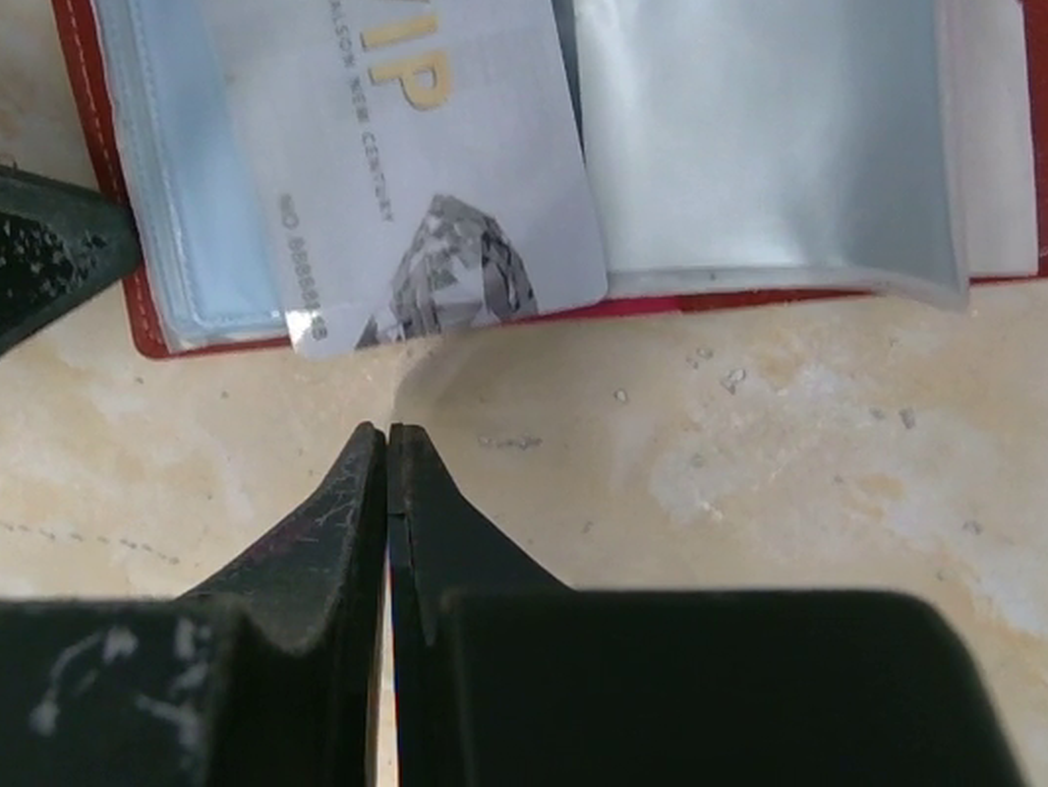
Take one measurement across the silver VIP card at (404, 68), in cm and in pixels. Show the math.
Actual span ≈ 5.4 cm
Edges: (229, 105), (558, 36)
Span in pixels = √((558 − 229)² + (105 − 36)²) = 336 px
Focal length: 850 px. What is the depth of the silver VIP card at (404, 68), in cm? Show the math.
Distance from the camera = focal length × actual span / span in pixels = 850 × 5.4 / 336 = 13.7 cm
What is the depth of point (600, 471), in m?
0.154
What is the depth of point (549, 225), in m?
0.135
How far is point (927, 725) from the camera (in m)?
0.031
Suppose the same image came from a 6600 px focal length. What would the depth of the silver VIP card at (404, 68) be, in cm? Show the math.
Distance from the camera = focal length × actual span / span in pixels = 6600 × 5.4 / 336 = 106.1 cm
